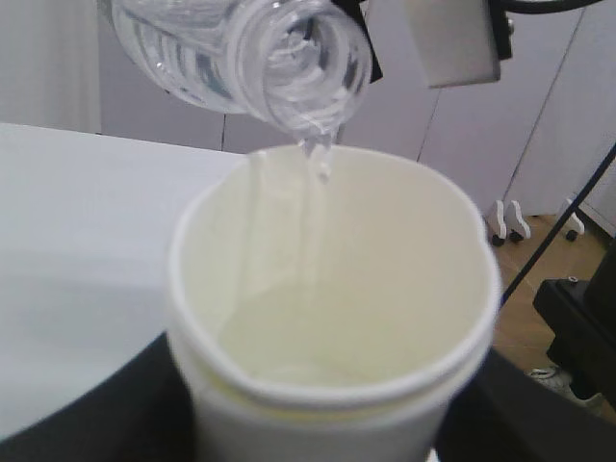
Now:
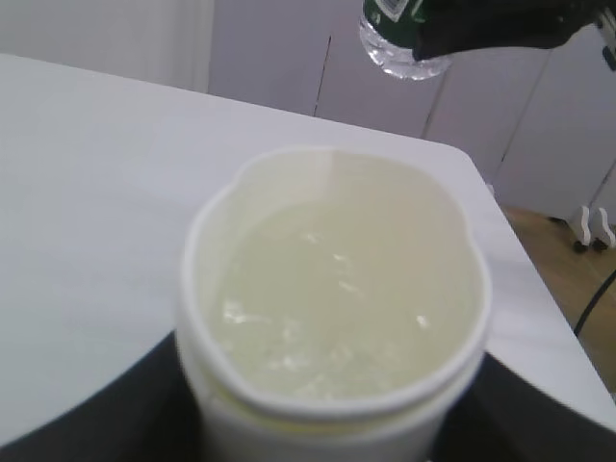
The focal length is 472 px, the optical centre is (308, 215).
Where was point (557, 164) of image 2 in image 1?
[470, 162]
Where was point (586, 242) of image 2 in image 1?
[503, 235]
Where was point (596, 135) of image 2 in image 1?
[503, 132]
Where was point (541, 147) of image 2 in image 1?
[453, 147]
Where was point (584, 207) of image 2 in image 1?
[498, 201]
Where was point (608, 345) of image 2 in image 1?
[529, 336]
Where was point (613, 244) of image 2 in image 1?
[528, 235]
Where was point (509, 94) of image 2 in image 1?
[418, 97]
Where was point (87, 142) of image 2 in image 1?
out of view
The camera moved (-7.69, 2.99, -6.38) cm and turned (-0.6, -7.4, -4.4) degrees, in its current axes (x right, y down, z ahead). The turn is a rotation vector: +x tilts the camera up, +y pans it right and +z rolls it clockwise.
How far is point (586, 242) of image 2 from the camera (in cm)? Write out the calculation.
Same point in image 1: (503, 235)
Lens distortion: small
Corrected for the turn = (503, 235) rotated by (0.6, 7.4, 4.4) degrees = (577, 249)
Shift in x = 577 - 586 = -9 px, too small to triangulate
Depth ≈ 222.3 cm
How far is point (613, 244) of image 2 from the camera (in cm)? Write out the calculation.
Same point in image 1: (528, 235)
Lens distortion: small
Corrected for the turn = (528, 235) rotated by (0.6, 7.4, 4.4) degrees = (605, 252)
Shift in x = 605 - 613 = -8 px, too small to triangulate
Depth ≈ 228.8 cm
